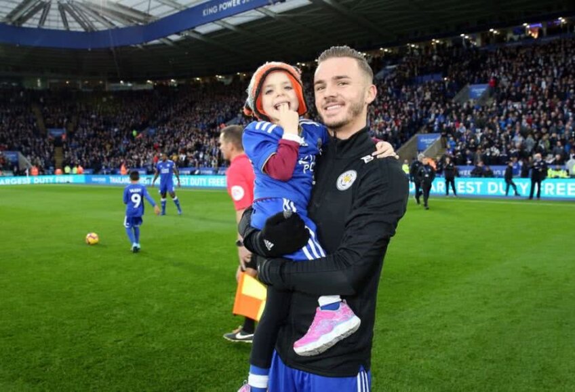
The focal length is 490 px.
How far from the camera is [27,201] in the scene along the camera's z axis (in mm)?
23109

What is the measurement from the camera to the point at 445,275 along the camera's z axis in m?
7.91

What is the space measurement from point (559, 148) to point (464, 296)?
1790 cm

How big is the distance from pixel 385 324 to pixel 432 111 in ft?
86.3

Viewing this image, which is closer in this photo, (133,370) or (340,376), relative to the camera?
(340,376)

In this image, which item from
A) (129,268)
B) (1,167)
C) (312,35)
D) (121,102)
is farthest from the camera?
(121,102)

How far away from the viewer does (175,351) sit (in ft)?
16.5

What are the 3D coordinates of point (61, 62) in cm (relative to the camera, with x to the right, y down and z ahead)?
(-2298, -1354, 5025)

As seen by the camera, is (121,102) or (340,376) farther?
(121,102)

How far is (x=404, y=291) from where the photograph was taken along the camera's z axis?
706 centimetres

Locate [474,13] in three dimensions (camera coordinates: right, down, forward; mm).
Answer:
(11511, -11260, 30469)

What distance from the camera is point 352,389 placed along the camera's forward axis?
207 cm

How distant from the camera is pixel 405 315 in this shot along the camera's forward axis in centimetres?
600

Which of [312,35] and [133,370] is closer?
[133,370]

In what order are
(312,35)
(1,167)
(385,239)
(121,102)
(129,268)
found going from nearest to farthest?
(385,239), (129,268), (312,35), (1,167), (121,102)

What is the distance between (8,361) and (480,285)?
20.0 feet

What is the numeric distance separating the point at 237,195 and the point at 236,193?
0.08 feet

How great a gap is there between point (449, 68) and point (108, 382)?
33.0 m

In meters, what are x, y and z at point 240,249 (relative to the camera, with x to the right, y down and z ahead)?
(-0.47, 0.53, 4.95)

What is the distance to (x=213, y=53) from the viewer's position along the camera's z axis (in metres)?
43.0

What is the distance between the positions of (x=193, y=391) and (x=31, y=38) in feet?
137

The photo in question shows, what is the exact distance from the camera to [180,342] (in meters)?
5.27

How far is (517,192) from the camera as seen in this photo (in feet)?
68.2
